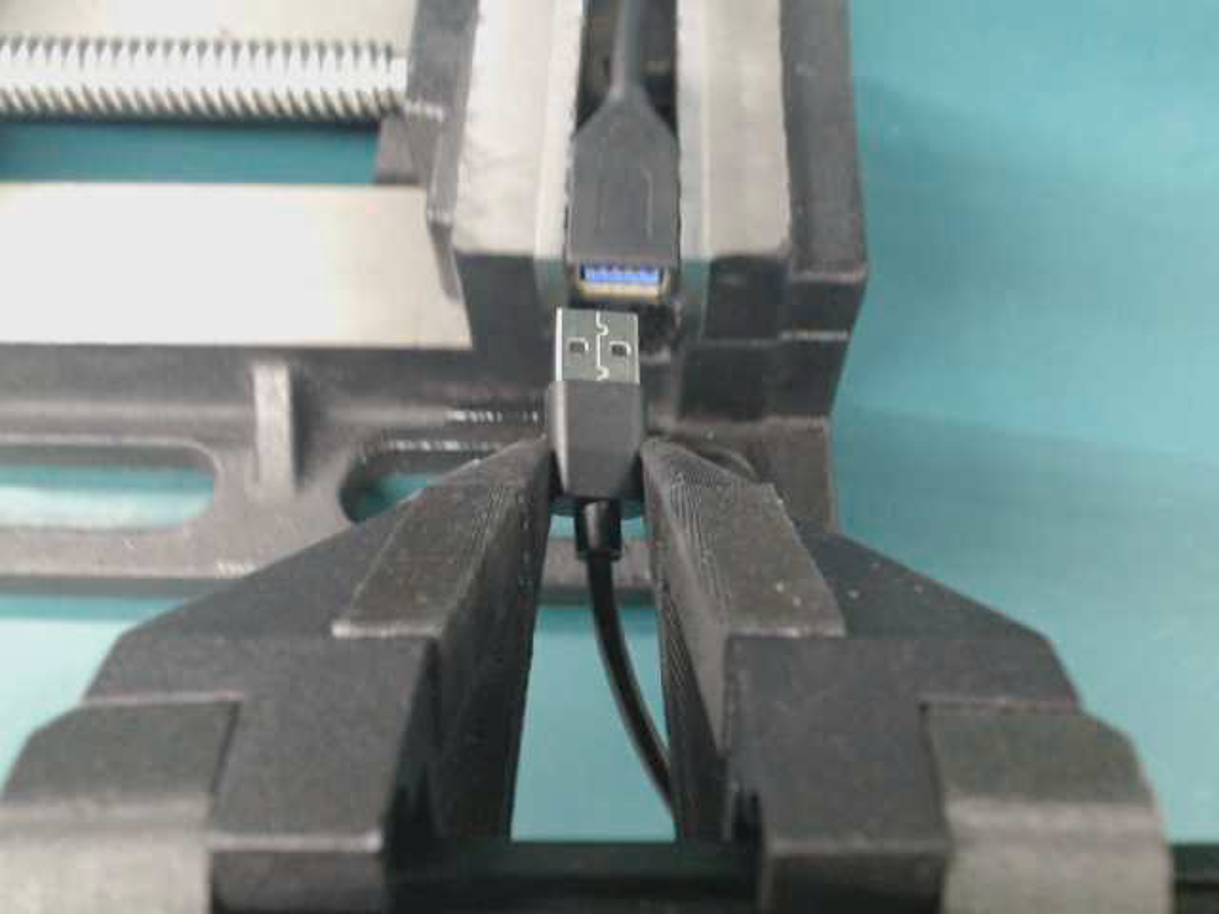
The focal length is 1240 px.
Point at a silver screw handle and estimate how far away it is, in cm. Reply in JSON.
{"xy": [52, 77], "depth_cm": 23.3}
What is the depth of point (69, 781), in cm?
7.2
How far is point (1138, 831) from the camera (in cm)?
7.1
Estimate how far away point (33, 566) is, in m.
0.21
